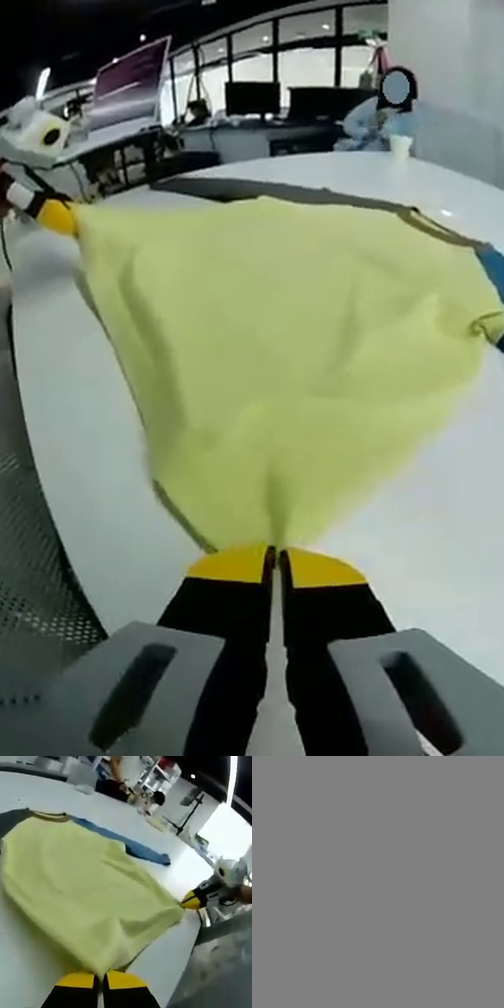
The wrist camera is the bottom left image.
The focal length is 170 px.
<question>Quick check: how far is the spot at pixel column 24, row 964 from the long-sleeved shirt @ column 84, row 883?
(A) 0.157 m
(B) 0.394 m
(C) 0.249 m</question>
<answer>A</answer>
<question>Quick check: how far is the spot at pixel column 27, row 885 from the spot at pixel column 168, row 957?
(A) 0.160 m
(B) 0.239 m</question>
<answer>B</answer>
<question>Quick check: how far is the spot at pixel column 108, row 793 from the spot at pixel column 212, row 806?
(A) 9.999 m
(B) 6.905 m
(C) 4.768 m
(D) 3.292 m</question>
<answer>C</answer>
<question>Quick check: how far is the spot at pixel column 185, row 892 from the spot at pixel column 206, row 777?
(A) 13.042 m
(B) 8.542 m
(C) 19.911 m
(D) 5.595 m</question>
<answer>D</answer>
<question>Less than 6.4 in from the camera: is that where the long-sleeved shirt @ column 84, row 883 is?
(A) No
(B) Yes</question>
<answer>A</answer>
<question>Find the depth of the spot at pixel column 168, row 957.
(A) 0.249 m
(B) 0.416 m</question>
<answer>A</answer>
